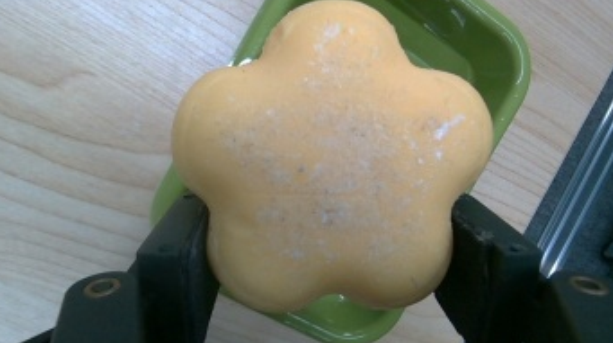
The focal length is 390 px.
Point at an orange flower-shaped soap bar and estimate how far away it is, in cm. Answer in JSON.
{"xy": [333, 137], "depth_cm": 7.0}
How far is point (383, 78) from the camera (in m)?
0.07
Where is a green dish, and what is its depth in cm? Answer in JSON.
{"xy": [457, 36], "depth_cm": 14.8}
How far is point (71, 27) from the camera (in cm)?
14.2
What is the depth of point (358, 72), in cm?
7.0
